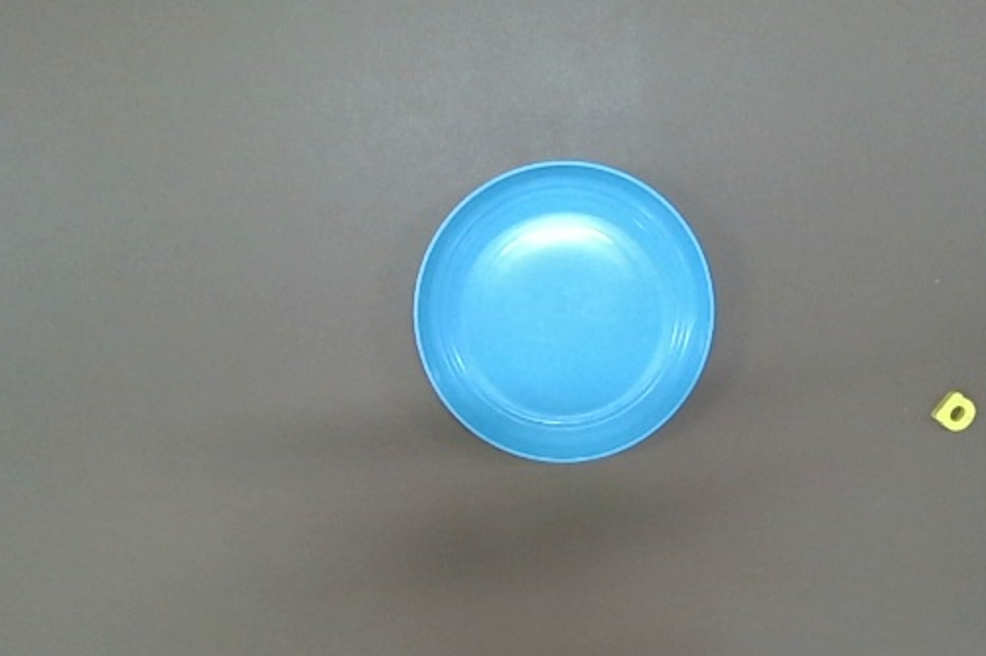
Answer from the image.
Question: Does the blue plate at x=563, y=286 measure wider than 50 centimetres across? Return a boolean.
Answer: false

